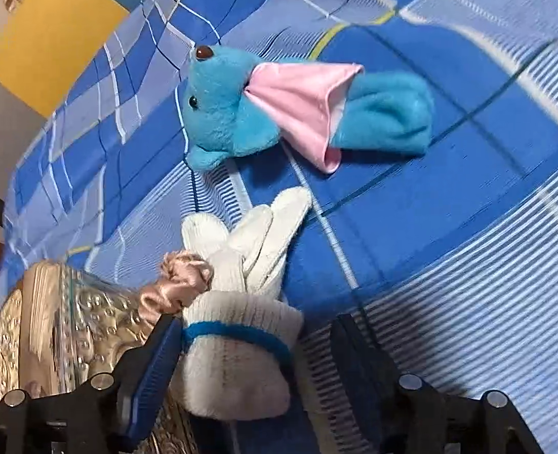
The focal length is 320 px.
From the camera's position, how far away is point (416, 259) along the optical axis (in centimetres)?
12.1

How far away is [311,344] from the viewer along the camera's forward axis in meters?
0.131

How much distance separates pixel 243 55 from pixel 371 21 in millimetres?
100

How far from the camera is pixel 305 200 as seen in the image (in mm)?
157

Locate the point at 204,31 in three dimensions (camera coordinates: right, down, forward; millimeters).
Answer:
(-91, -253, 344)

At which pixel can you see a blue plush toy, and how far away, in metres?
(231, 113), 0.156 metres

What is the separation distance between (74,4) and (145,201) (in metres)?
0.709

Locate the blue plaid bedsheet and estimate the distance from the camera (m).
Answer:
[492,92], 0.121 m

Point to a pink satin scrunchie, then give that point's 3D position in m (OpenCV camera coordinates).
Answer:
(180, 281), at (-0.039, 0.022, 0.119)

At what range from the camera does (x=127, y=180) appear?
11.17 inches

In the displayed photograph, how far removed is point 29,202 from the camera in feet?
1.574

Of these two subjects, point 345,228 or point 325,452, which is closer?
point 325,452

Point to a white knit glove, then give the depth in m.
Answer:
(241, 338), 0.106 m

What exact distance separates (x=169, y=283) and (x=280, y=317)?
4.6 cm

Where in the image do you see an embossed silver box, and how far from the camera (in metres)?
[77, 338], 0.103 metres

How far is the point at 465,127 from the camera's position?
126mm

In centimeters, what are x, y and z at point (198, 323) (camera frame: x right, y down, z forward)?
(-2.9, 3.5, 10.8)

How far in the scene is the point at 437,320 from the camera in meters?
0.107

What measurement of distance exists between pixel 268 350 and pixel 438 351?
0.213 ft

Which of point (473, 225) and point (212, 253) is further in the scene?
point (212, 253)

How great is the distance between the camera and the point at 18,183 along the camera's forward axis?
514 mm

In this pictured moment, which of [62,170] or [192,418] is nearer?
[192,418]
